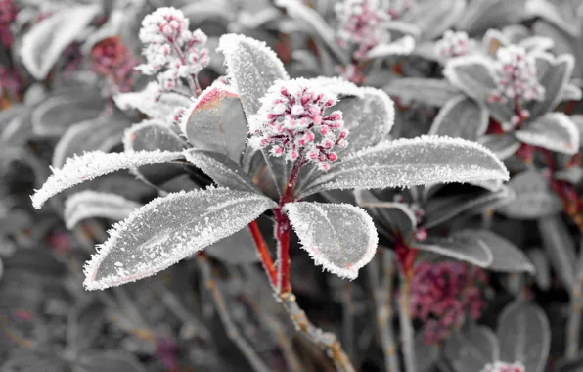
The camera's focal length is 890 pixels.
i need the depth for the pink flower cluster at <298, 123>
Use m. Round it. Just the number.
0.32
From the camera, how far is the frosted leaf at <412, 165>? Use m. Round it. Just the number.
0.36
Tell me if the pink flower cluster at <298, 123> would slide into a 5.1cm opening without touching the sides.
yep
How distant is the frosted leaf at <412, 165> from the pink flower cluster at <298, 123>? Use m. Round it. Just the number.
0.06
